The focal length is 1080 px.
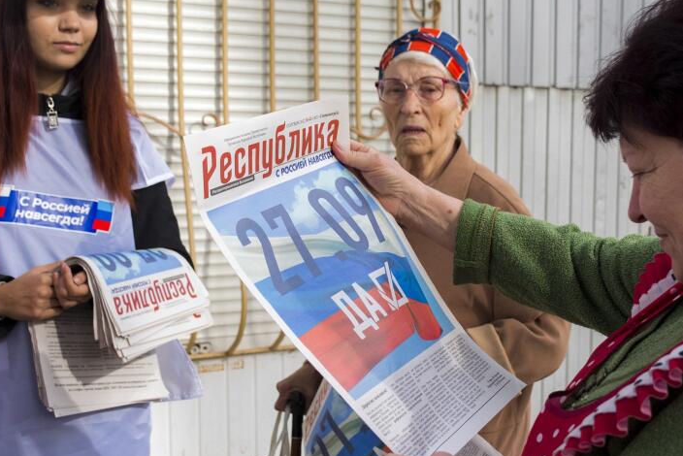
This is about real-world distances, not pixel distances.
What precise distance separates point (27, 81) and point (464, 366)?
121 centimetres

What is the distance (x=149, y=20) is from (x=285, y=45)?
1.79 feet

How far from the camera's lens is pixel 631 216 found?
49.3 inches

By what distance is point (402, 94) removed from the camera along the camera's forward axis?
8.60 ft

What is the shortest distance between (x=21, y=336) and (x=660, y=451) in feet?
5.21

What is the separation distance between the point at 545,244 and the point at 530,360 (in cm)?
59

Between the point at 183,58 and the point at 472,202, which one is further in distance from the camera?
the point at 183,58

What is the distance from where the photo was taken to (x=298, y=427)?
8.15ft

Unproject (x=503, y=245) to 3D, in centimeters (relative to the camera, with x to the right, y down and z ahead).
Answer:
(27, 3, 181)

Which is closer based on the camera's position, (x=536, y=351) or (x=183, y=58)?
(x=536, y=351)

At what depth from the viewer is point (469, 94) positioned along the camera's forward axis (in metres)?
2.70

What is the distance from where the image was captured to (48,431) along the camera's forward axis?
7.51ft

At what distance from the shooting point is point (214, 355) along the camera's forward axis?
4138 millimetres

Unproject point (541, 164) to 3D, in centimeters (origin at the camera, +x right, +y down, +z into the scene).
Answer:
(91, -29, 487)

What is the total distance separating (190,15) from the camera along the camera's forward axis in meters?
4.06

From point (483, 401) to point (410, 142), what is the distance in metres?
1.00

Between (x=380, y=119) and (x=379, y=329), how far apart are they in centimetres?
285

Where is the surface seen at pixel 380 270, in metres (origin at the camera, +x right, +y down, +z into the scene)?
(0.07, 0.07, 1.78)

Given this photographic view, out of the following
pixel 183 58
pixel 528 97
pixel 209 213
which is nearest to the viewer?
pixel 209 213

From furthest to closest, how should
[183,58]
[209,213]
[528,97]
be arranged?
[528,97] > [183,58] > [209,213]

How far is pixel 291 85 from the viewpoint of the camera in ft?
14.1

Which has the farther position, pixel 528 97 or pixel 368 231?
pixel 528 97

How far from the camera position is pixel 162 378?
8.07 ft
